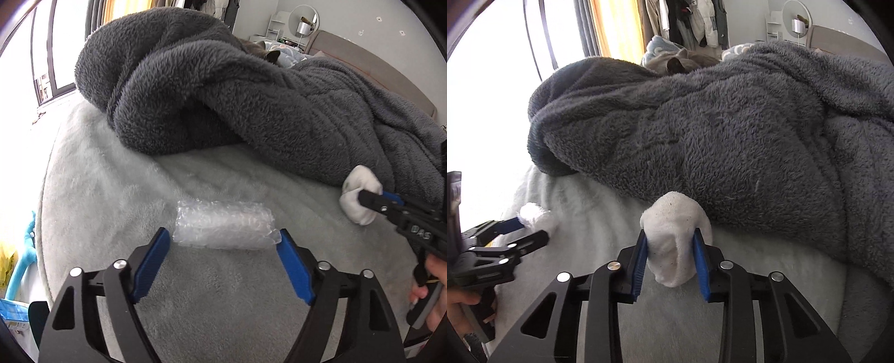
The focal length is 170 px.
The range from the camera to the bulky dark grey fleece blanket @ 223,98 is 12.4 centimeters.
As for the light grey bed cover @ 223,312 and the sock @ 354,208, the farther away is the sock.
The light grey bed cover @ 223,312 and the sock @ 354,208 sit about 17.5 centimeters from each other.
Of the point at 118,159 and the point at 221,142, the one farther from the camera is the point at 221,142.
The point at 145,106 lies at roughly 11.8 centimeters from the camera.
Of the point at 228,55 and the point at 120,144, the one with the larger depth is the point at 120,144.
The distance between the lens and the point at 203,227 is 10.0 centimeters.
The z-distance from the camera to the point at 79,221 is 10.3 centimeters.
